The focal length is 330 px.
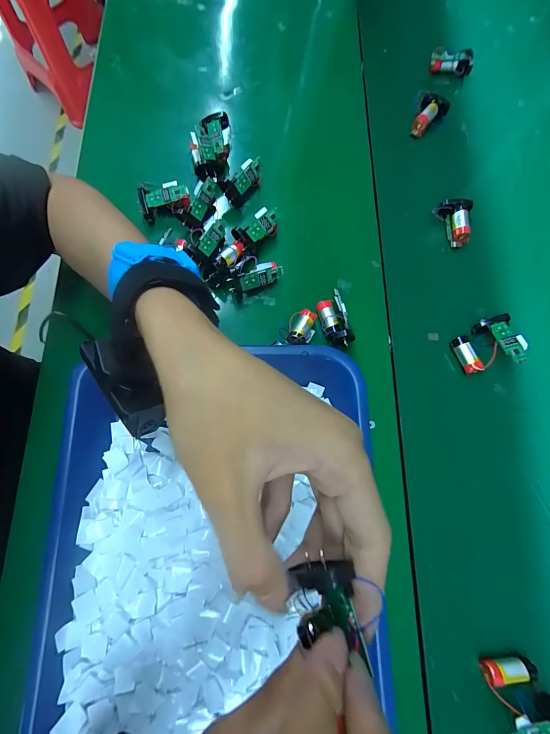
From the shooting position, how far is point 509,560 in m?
0.305

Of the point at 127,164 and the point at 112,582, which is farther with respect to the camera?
the point at 127,164

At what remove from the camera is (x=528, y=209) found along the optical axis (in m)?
0.398

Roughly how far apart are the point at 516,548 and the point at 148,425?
341mm

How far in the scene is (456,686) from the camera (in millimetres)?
264

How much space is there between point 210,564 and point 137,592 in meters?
0.059

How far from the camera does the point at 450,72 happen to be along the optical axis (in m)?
0.453

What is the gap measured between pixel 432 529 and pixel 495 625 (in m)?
0.080

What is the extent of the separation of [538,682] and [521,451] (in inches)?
7.09

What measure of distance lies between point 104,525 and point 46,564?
4.6 centimetres

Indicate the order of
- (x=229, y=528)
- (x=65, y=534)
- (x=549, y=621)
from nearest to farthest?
(x=229, y=528), (x=65, y=534), (x=549, y=621)

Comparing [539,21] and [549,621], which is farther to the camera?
[539,21]

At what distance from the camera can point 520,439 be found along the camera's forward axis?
334mm

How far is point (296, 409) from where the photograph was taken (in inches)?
5.22

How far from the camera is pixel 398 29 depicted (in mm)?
478

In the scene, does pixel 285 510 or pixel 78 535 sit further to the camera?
pixel 78 535

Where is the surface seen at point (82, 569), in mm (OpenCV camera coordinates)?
(-151, 157, 237)

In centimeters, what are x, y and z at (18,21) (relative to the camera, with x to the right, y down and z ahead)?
(-92.9, -123.4, 114.0)

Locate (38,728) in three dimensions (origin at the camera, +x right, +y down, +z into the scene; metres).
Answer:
(-0.163, 0.247, 0.204)

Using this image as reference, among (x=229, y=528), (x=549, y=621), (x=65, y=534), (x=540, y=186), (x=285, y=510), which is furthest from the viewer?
(x=540, y=186)

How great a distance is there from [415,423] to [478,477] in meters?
0.074

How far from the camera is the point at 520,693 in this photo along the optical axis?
10.20 inches

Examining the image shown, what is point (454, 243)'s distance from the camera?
1.239ft
